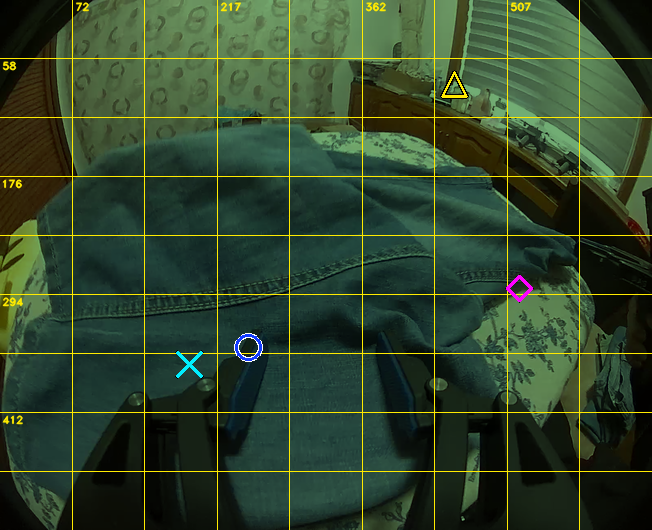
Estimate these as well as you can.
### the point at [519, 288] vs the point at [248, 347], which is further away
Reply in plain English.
As for the point at [519, 288] and the point at [248, 347], the farther away is the point at [519, 288].

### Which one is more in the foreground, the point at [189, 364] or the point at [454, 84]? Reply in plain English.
Between the point at [189, 364] and the point at [454, 84], the lens is nearest to the point at [189, 364].

